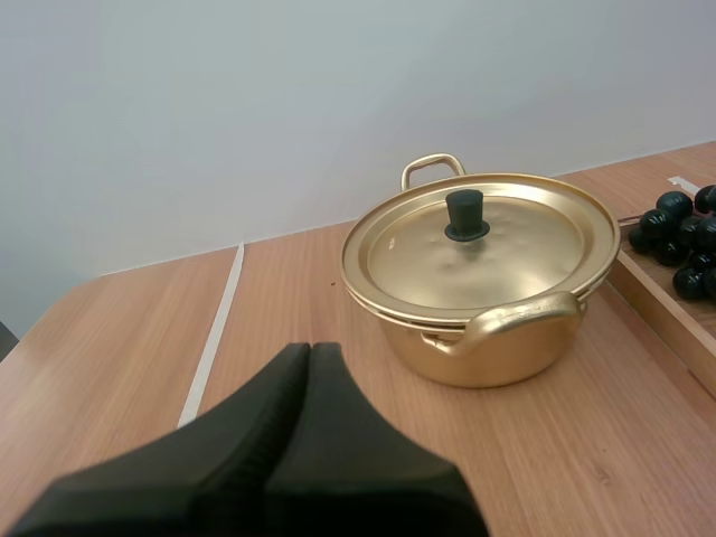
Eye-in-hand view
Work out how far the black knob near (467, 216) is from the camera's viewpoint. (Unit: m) 0.264 meters
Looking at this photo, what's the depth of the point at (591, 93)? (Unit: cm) 43.5 centimeters
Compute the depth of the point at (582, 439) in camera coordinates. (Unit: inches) 9.0 inches
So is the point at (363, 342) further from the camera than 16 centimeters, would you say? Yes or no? yes
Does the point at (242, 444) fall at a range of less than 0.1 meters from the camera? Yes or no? yes
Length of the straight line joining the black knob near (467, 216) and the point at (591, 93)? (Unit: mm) 278 millimeters
